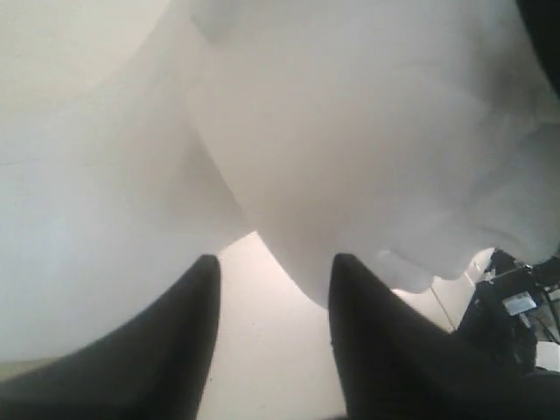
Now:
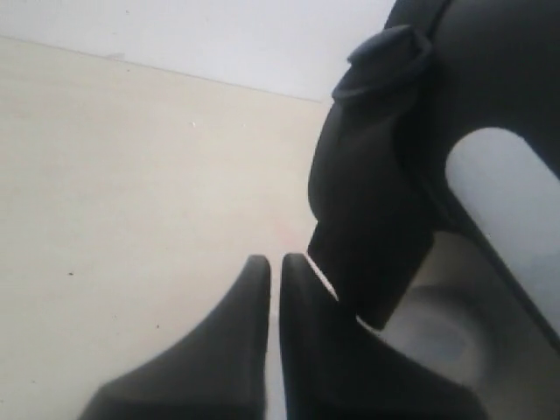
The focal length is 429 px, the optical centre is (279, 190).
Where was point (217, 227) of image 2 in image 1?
[93, 65]
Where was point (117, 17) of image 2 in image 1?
out of view
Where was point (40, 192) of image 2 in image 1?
out of view
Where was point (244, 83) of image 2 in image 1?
out of view
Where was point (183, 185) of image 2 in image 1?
[53, 14]
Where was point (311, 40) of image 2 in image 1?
out of view
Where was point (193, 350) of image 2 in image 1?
on the gripper
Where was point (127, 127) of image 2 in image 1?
out of view
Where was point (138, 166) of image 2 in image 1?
out of view
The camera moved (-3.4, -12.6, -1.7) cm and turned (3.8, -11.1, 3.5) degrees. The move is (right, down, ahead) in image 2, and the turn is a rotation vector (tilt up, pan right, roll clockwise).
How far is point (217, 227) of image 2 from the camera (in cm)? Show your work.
In image 1: (93, 65)
Lens distortion: small
Without the rotation = (93, 65) rotated by (-3.8, 11.1, -3.5) degrees = (181, 110)
Shift in y = 110 - 227 = -117 px
Pixels from centre = 110 - 190 = -80 px
Depth = (focal length * move down - pixels from centre * move ahead) / shift = (429 * (-12.6) - (-80) * (-1.7)) / (-117) = (-5405.4 - 136) / (-117) = -5541.4 / (-117) = 47.4 cm
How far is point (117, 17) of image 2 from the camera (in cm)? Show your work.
In image 1: out of view, so can't triangulate
Estimated depth ~ 50.4 cm
